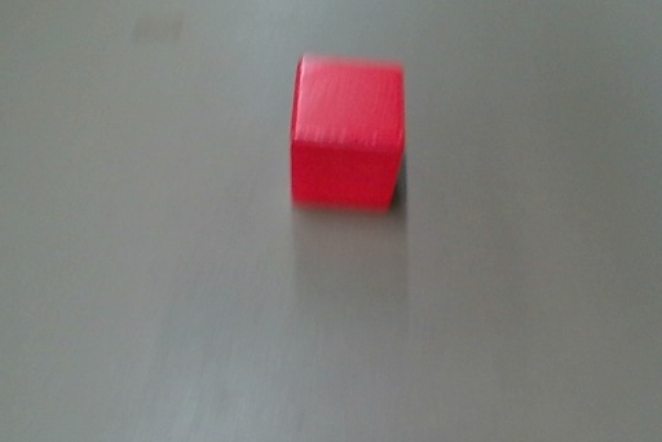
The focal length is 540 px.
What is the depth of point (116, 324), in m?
0.224
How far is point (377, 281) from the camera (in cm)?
23.7
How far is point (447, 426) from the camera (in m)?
0.208
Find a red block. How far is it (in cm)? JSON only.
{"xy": [347, 134], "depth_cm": 22.1}
